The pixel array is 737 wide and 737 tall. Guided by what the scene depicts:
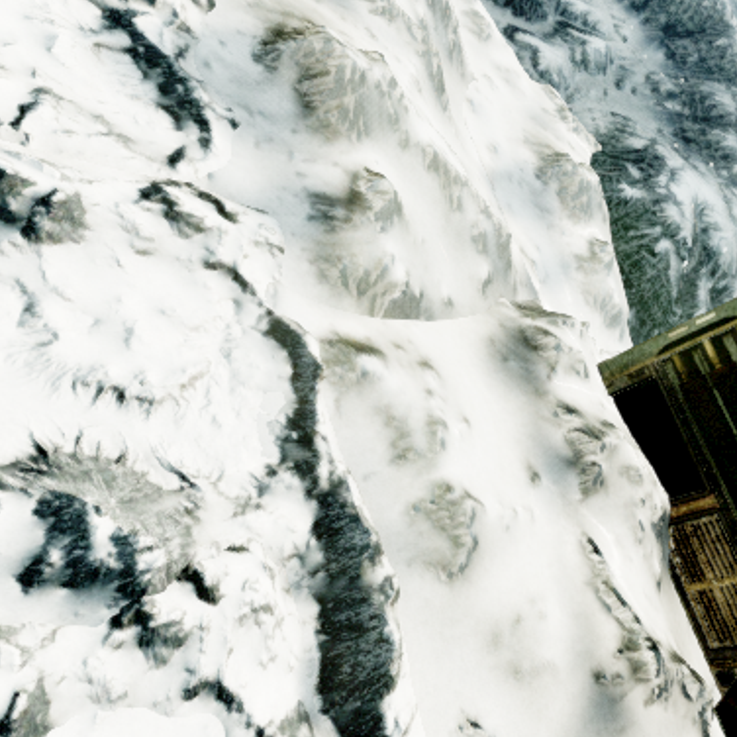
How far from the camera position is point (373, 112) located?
18.4 feet

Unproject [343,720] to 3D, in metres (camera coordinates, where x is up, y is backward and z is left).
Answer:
(-1.91, -3.66, 0.10)

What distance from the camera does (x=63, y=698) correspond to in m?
2.71

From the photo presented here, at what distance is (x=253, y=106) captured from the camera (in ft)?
16.8

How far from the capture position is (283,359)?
436 cm

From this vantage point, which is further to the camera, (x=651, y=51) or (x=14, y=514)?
(x=651, y=51)

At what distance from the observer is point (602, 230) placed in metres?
9.49

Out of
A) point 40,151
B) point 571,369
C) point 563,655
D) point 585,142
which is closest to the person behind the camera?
point 40,151

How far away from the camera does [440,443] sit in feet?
15.6

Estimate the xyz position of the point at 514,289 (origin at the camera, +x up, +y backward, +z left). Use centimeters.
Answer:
(99, -746, -182)

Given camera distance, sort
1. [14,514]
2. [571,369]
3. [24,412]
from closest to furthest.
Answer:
[14,514] → [24,412] → [571,369]

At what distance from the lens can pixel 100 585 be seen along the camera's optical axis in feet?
9.62

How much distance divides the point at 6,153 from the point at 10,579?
2120 millimetres

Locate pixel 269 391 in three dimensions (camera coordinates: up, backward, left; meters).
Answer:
(-0.13, -4.23, 0.61)

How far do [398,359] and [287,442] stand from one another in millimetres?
1288

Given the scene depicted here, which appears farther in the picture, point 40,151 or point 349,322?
point 349,322

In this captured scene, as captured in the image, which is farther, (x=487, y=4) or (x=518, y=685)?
(x=487, y=4)

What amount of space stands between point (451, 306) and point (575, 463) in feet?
6.36

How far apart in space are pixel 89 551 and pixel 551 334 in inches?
196

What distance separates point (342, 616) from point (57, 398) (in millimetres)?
1961

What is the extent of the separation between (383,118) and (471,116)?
343cm

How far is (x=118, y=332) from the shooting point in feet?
11.9

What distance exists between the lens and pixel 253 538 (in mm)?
3671
